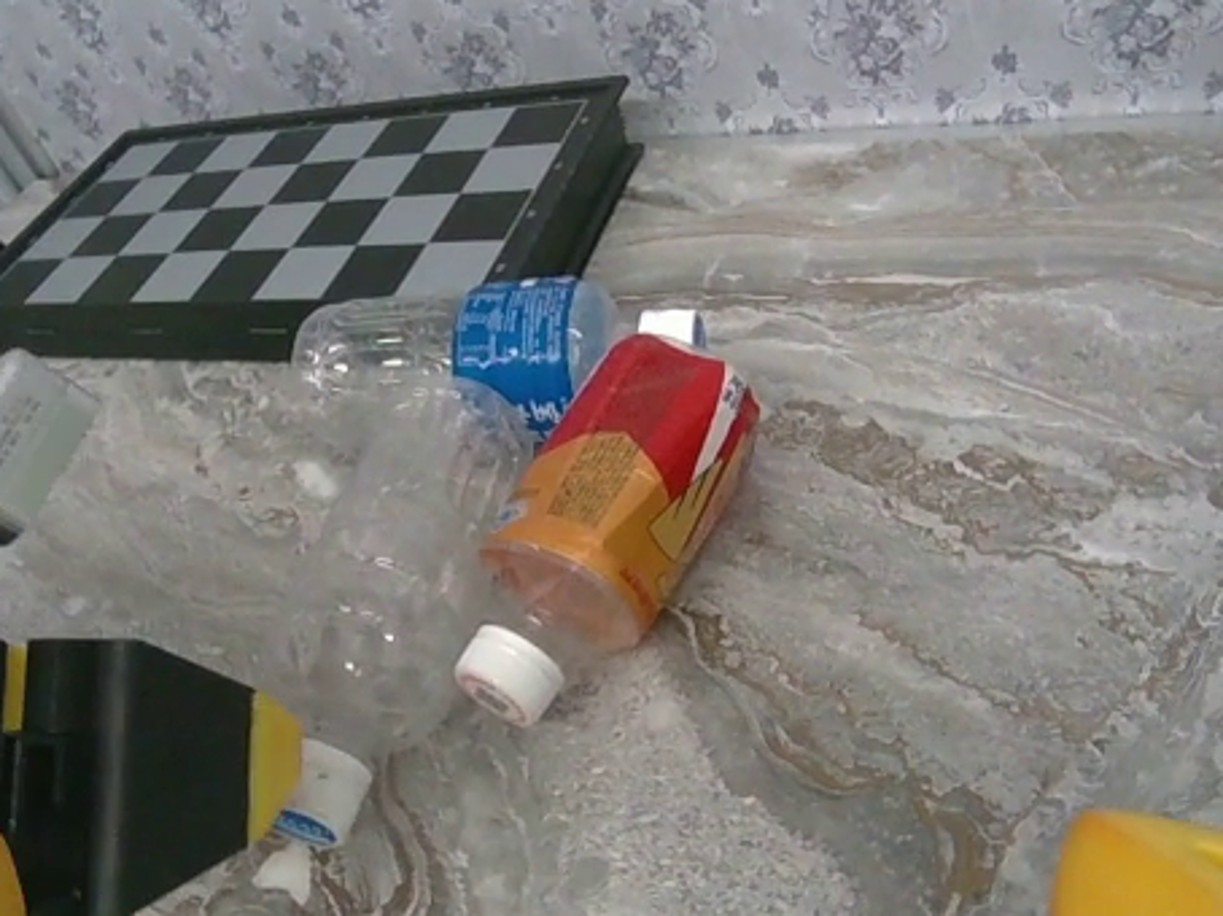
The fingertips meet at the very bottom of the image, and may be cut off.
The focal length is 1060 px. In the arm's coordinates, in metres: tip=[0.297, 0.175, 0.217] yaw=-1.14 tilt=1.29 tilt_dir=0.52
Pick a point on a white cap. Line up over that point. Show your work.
White cap: pixel (507, 674)
Where the gripper would land: below the picture
Offset right in the picture: about -0.053 m
Offset up in the picture: about 0.145 m
Picture right, in the arm's axes = (cos(yaw), sin(yaw)) = (cos(-1.14), sin(-1.14)) = (0.418, -0.909)
Picture up, in the arm's axes = (-sin(yaw), cos(yaw)) = (0.909, 0.418)
Move = offset right * picture right + offset up * picture up = -0.053 * (0.418, -0.909) + 0.145 * (0.909, 0.418) = (0.110, 0.109) m
New position = tip + move = (0.297, 0.175) + (0.110, 0.109) = (0.407, 0.284) m
Distance to move = sqrt(0.110^2 + 0.109^2) = 0.155 m
Already lined up (within 0.02 m)? 0.155 >= 0.02, so no
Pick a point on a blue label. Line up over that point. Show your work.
Blue label: pixel (513, 324)
Where the gripper would land: below the picture
Offset right in the picture: about -0.043 m
Offset up in the picture: about 0.280 m
Picture right, in the arm's axes = (cos(yaw), sin(yaw)) = (cos(-1.14), sin(-1.14)) = (0.418, -0.909)
Picture up, in the arm's axes = (-sin(yaw), cos(yaw)) = (0.909, 0.418)
Move = offset right * picture right + offset up * picture up = -0.043 * (0.418, -0.909) + 0.280 * (0.909, 0.418) = (0.237, 0.156) m
New position = tip + move = (0.297, 0.175) + (0.237, 0.156) = (0.534, 0.331) m
Distance to move = sqrt(0.237^2 + 0.156^2) = 0.284 m
Already lined up (within 0.02 m)? 0.284 >= 0.02, so no
